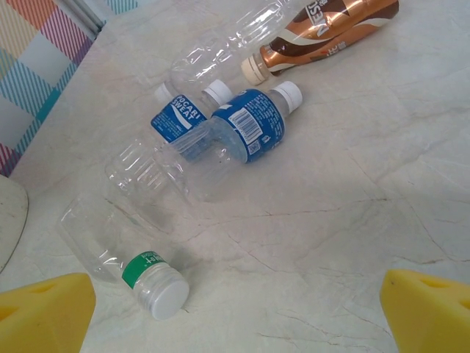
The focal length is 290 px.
Prompt: Which border of the image, left or right, is farther from the brown bottle located at (327, 26)?
Response: left

Prompt: Turned upside down by a half turn, would the image show the brown bottle located at (327, 26) in its left half?
Response: yes

